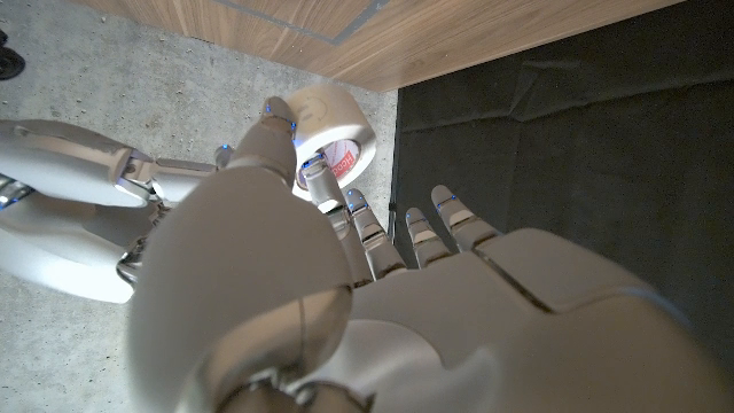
farther item, the spot at (100,110) vs the spot at (631,177):
the spot at (100,110)
straight-line distance the spot at (186,114) to the spot at (82,83):
6.9 inches
closer one (the spot at (296,21), the spot at (82,83)):
the spot at (296,21)
estimated depth of the spot at (225,51):
23.8 inches
the spot at (186,114) z distance from camera:
23.3 inches
straight-line distance the spot at (100,110) to the spot at (225,51):
11.0 inches
